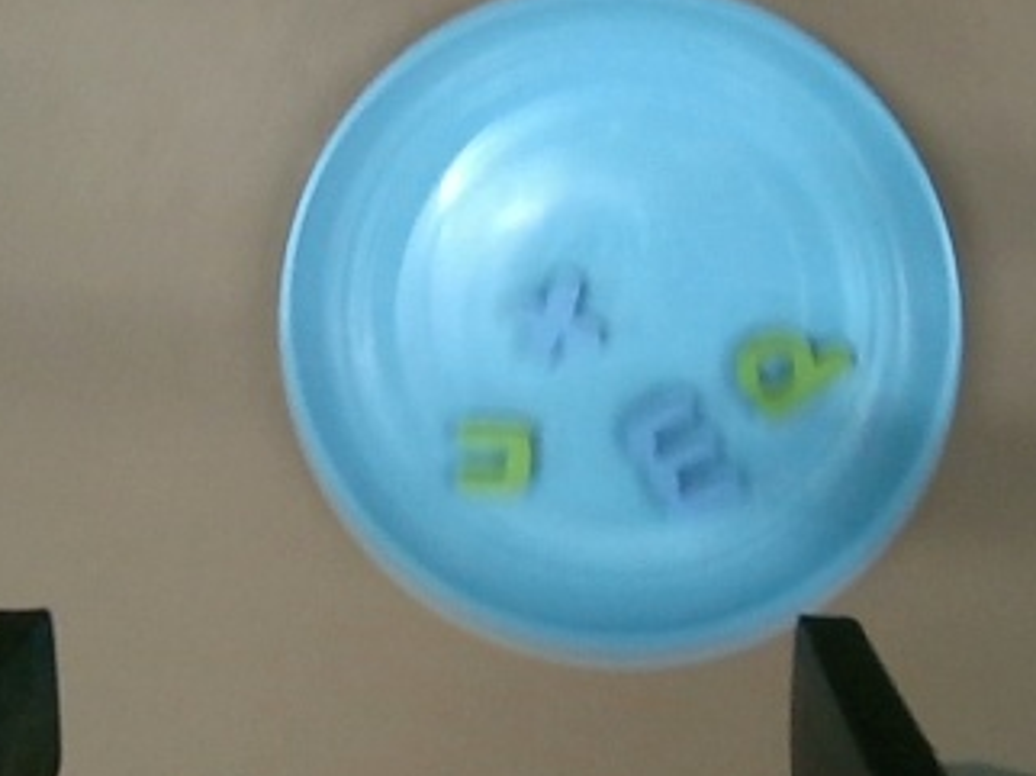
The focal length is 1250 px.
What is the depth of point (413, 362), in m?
0.395
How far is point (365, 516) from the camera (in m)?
0.381
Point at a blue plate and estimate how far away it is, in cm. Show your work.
Location: (616, 310)
Endpoints: (281, 321), (957, 321)
Size in the image = 957 − 281 = 676 px
Real size ≈ 19.8 cm
Depth = focal length × real size ÷ size in the image = 1250 × 19.8 ÷ 676 = 36.6 cm
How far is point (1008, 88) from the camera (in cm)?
37.5
